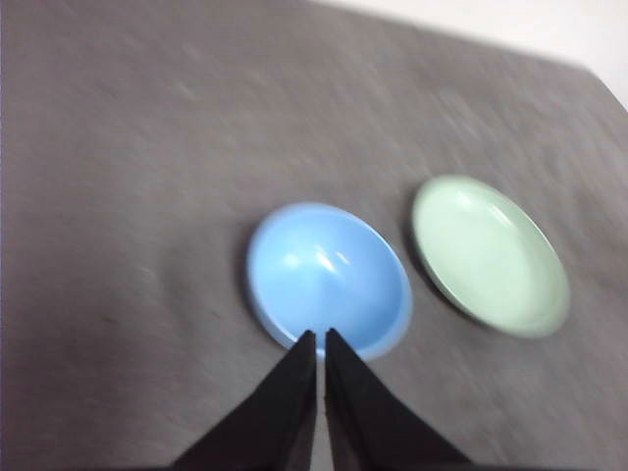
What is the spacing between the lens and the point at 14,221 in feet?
1.077

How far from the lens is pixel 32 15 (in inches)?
17.51

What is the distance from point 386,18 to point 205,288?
611 mm

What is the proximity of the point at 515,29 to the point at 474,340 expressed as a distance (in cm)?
70.1

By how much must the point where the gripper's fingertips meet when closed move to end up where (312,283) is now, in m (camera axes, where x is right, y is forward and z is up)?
(-0.009, 0.268, -0.012)

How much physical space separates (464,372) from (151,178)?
33.7cm

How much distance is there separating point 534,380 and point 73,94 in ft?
1.711

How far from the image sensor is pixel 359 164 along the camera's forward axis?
1.716ft

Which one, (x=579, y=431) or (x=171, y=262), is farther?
(x=579, y=431)

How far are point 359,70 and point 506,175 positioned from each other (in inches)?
10.20

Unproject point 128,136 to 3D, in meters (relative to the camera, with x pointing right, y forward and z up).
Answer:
(-0.177, 0.410, 0.091)

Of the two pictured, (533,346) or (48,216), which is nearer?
(48,216)

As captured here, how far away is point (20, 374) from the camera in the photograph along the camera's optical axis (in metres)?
0.279

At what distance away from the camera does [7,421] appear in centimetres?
26.3

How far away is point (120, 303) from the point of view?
0.327m

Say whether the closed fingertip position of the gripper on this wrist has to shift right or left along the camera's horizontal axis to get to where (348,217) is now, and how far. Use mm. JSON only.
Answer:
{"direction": "right", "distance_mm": 23}

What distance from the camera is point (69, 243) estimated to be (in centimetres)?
33.6

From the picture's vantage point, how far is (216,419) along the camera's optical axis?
0.311 metres

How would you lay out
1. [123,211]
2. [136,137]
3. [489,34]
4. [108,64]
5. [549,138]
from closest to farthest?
[123,211]
[136,137]
[108,64]
[549,138]
[489,34]

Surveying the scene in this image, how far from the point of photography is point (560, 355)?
0.485m

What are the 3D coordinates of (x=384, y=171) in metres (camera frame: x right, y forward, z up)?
(0.075, 0.534, 0.078)

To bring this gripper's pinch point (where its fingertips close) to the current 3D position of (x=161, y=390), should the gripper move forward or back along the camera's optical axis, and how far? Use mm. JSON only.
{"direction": "forward", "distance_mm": 183}

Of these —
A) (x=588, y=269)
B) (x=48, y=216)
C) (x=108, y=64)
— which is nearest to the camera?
(x=48, y=216)

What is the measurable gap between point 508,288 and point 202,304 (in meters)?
0.339

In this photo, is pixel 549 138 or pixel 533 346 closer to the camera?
pixel 533 346

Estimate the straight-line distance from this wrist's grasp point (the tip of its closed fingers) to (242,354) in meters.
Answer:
0.237

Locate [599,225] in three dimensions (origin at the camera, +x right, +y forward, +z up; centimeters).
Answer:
(41.6, 67.1, 1.6)
